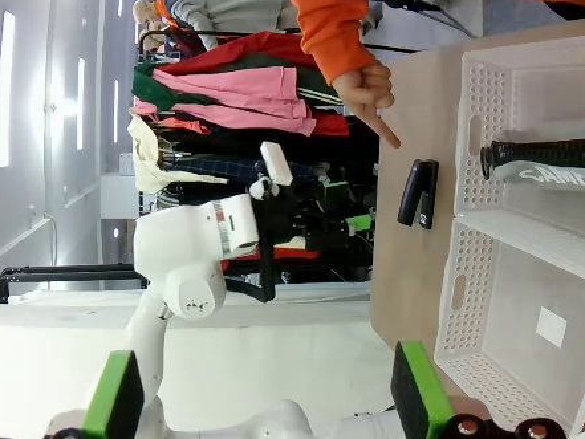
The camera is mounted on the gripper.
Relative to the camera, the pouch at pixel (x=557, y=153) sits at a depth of 38.9 cm.
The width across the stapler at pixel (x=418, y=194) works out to 5.5 cm.
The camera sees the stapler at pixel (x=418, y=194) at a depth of 77.9 cm.
